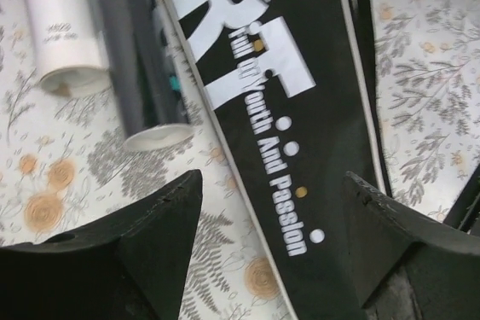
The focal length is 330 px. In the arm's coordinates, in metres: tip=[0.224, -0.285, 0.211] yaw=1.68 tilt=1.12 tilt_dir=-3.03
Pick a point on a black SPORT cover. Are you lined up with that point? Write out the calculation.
Black SPORT cover: pixel (260, 7)
Where the gripper would land, going straight down: (272, 200)
Error right in the image ≈ -0.014 m
Error up in the image ≈ 0.192 m
Image right, in the arm's axes = (cos(yaw), sin(yaw)) = (cos(1.68), sin(1.68)) = (-0.109, 0.994)
Image up, in the arm's axes = (-sin(yaw), cos(yaw)) = (-0.994, -0.109)
Move = error right × image right + error up × image up = -0.014 × (-0.109, 0.994) + 0.192 × (-0.994, -0.109) = (-0.189, -0.035) m
Target = tip + move = (0.224, -0.285) + (-0.189, -0.035) = (0.035, -0.320) m
Length of the move = √((-0.189)² + (-0.035)²) = 0.192 m
Lined up (within 0.02 m)? 0.192 ≥ 0.02, so no
